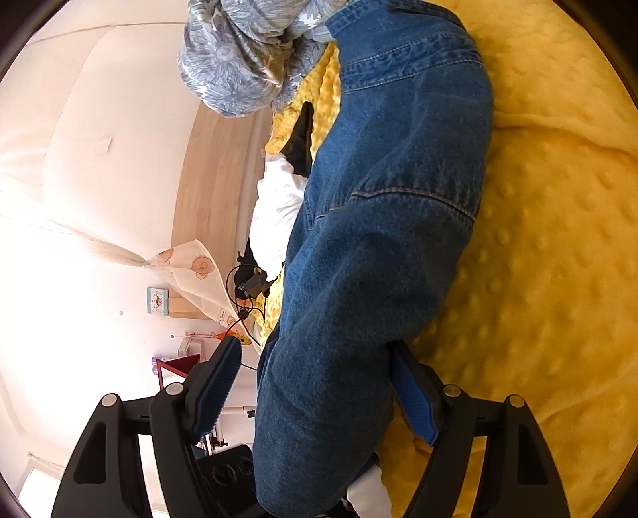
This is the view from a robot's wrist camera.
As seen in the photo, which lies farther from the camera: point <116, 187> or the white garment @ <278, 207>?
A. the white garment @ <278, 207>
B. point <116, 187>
B.
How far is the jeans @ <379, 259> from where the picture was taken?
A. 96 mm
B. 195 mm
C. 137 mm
A.
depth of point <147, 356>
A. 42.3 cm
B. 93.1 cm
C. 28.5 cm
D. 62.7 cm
B.
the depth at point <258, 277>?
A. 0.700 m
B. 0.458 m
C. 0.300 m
A.
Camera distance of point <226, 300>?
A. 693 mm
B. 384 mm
A.
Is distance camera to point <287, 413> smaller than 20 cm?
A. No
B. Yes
B.
